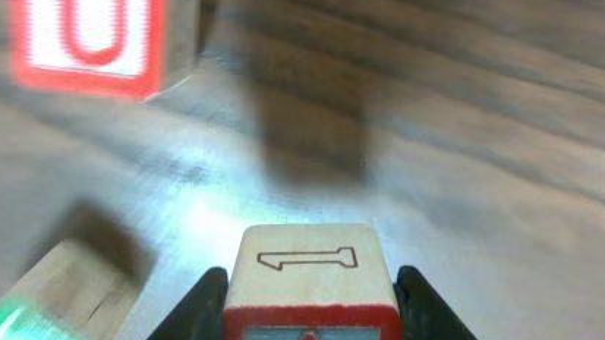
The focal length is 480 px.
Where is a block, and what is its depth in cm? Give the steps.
Pixel: (314, 330)
Opposite edges: (224, 307), (397, 307)
Apparent span = 397 - 224 = 173 px
Actual span ≈ 2.8 cm
Distance = focal length · actual span / apparent span = 480 · 2.8 / 173 = 7.8 cm
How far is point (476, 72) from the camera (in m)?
0.128
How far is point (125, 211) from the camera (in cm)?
14.1
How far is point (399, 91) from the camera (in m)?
0.130
